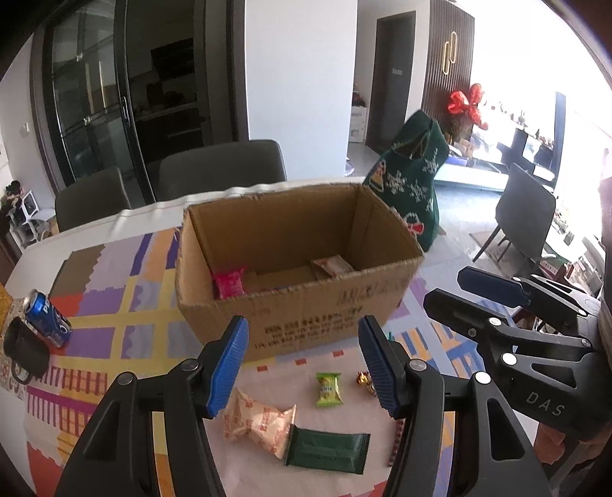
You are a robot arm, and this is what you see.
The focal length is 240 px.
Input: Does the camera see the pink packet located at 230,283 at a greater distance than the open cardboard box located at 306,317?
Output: Yep.
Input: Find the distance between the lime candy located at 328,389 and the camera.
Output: 240 mm.
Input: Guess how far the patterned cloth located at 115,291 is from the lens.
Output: 338 mm.
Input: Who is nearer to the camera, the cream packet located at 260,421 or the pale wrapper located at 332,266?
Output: The cream packet.
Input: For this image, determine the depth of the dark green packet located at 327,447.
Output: 192 mm.
